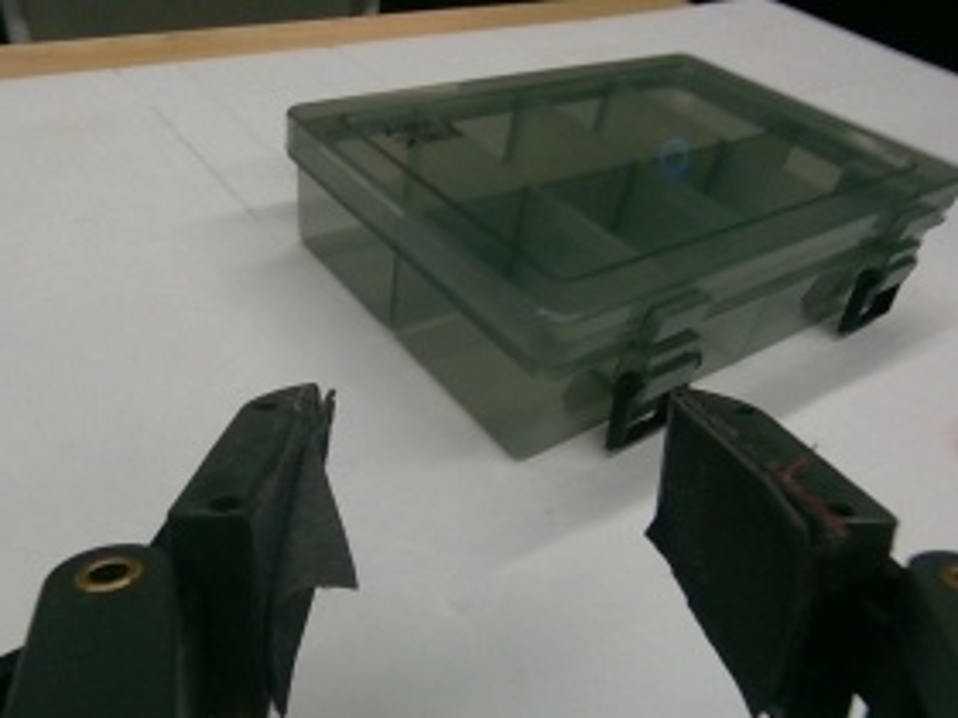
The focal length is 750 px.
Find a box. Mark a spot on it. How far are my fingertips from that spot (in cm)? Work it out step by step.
Where the fingertips would meet: at (484, 460), depth ≈ 11.4 cm
Box: at (545, 223), depth ≈ 22.3 cm
Forward = object depth − fingertip depth = 22.3 − 11.4 = 10.9 cm
Right of the fingertips ≈ 2.8 cm
Down from the fingertips ≈ -6.4 cm
Straight-line distance = √(forward² + right² + down²) = √(10.9² + 2.8² + (-6.4)²) = 12.9 cm
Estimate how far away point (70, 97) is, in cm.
33.7
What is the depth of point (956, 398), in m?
0.246
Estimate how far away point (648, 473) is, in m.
0.203
